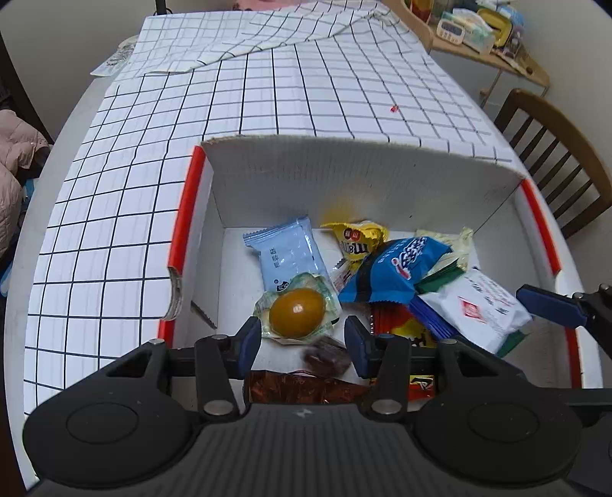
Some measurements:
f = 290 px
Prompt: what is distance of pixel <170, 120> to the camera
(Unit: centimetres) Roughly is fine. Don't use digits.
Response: Thirty-five centimetres.

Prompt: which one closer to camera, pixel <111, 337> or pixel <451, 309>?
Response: Pixel <451, 309>.

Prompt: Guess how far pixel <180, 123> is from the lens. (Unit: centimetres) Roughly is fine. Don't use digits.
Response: Thirty-five centimetres.

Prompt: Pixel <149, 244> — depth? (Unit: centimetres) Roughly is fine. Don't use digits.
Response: Twenty-six centimetres.

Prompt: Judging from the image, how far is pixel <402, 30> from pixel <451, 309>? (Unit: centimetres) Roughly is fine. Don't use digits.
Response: Seventy-three centimetres.

